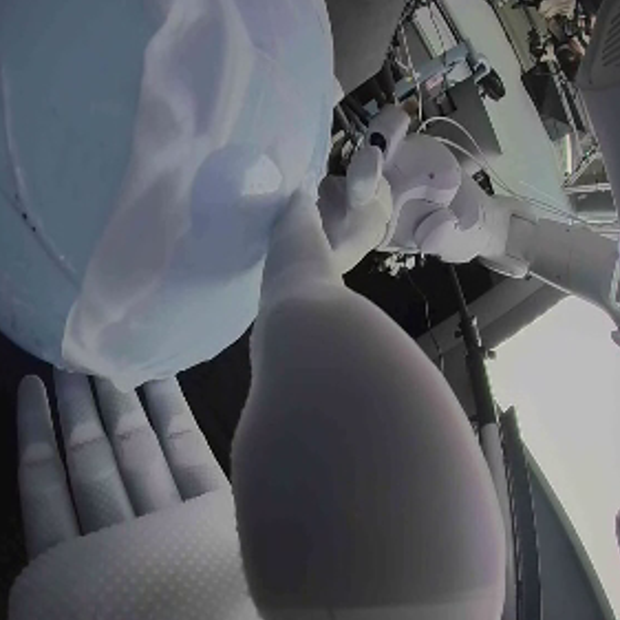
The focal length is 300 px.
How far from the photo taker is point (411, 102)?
121.3cm

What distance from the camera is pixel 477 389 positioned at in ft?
2.094

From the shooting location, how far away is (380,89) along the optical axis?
71.5 centimetres

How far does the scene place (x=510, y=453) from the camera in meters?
0.524

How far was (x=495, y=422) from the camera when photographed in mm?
585
